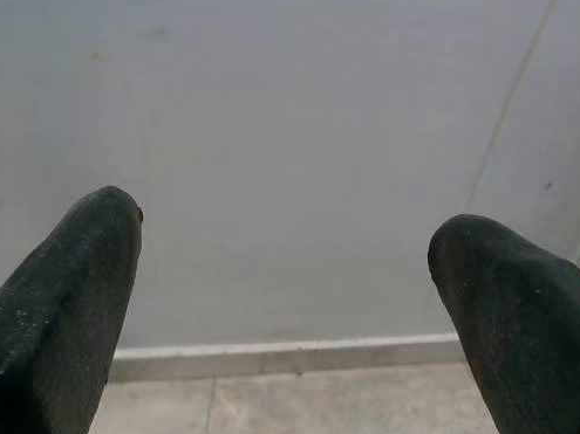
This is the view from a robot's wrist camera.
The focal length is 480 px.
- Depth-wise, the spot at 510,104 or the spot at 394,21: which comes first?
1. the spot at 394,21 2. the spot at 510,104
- 1. the spot at 394,21
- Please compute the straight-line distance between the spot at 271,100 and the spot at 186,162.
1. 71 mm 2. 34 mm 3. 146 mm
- 3. 146 mm
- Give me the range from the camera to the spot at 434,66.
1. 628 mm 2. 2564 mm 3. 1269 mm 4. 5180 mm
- 1. 628 mm
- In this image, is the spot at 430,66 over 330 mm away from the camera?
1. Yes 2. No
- 1. Yes
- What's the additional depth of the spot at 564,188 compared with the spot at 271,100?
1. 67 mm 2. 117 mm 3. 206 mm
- 3. 206 mm
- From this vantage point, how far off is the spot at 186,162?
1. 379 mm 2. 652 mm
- 2. 652 mm
